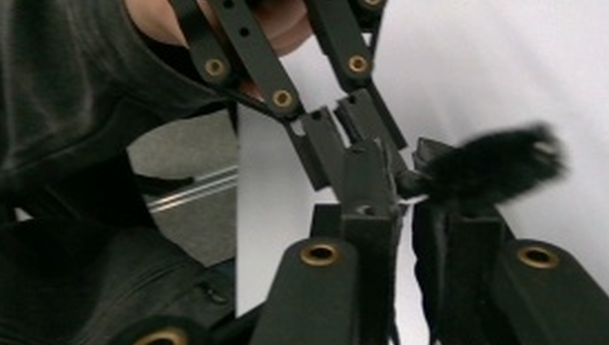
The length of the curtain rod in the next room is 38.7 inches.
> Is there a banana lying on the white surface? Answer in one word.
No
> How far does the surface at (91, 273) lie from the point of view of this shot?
367 millimetres
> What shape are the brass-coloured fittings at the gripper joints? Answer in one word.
Round
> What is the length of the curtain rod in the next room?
38.7 inches
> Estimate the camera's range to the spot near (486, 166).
70 millimetres
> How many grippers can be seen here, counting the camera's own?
Two grippers
